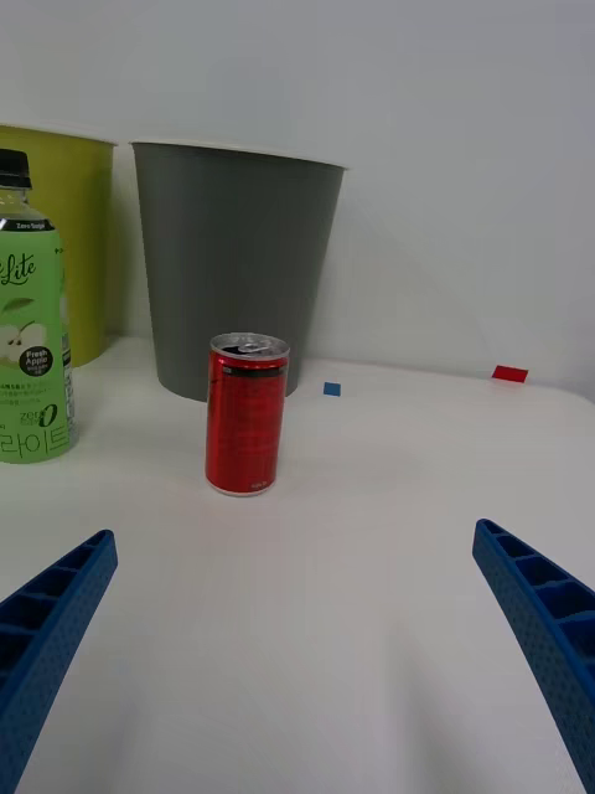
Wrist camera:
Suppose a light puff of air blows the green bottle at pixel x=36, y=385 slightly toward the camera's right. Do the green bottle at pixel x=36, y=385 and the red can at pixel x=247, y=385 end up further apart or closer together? closer together
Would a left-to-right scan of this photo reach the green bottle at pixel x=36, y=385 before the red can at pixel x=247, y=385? yes
